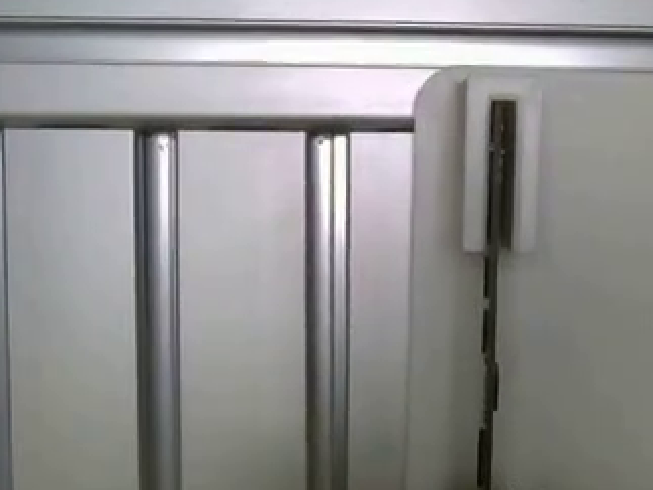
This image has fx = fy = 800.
Pixel column 61, row 77 lies at roughly 7.4 inches from the camera.
The ram at pixel column 490, row 322 sits 6.8 inches from the camera.
In camera coordinates, pixel column 178, row 138 has a depth of 7.4 inches.
